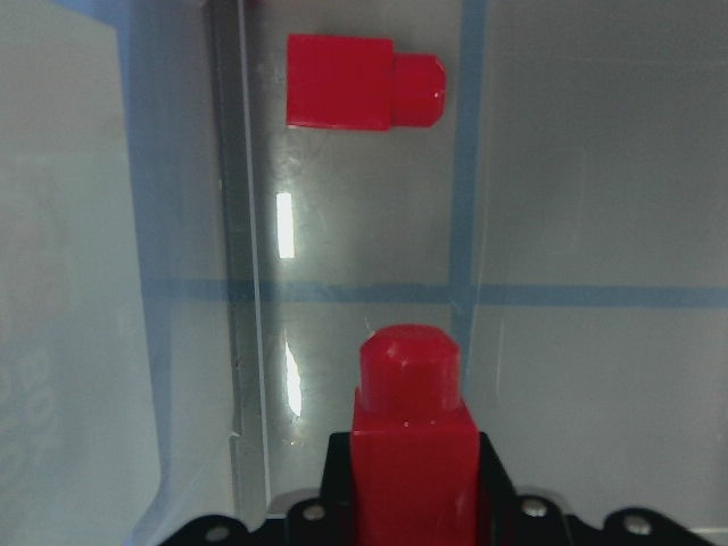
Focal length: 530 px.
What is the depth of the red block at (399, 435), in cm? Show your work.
Actual span ≈ 3.1 cm
Edge pixels: (352, 435), (478, 435)
Span in pixels = 478 - 352 = 126 px
Depth = focal length · actual span / span in pixels = 530 · 3.1 / 126 = 13.0 cm
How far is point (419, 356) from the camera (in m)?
0.132
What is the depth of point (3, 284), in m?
0.112
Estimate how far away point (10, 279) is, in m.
0.114
